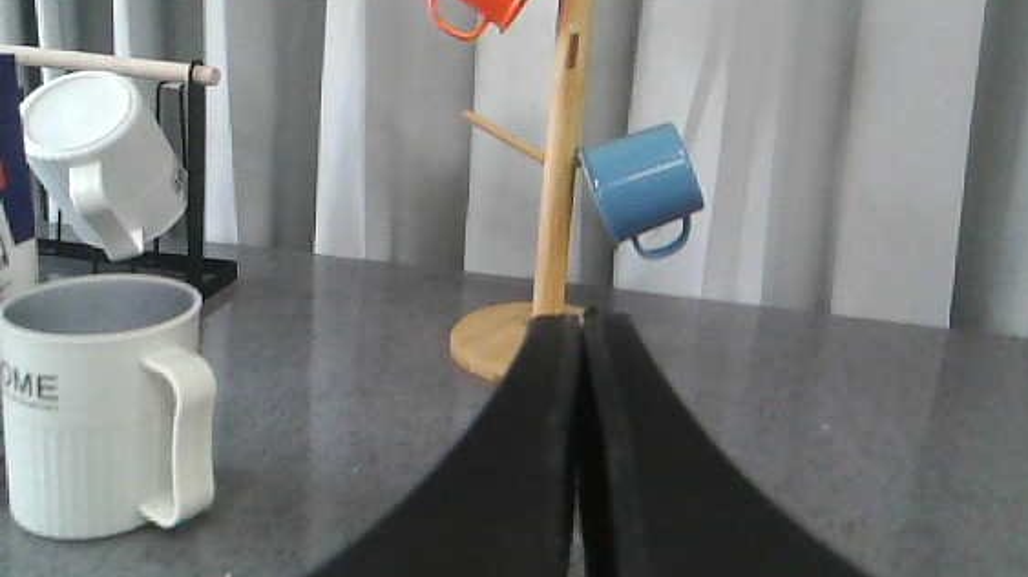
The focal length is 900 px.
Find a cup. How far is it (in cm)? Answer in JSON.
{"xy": [106, 375], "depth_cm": 37.9}
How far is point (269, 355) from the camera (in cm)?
59.4
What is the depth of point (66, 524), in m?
0.388
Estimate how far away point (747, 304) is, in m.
0.762
